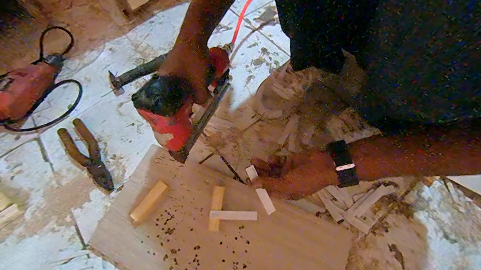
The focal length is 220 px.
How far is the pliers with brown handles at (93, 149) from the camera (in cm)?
47.2
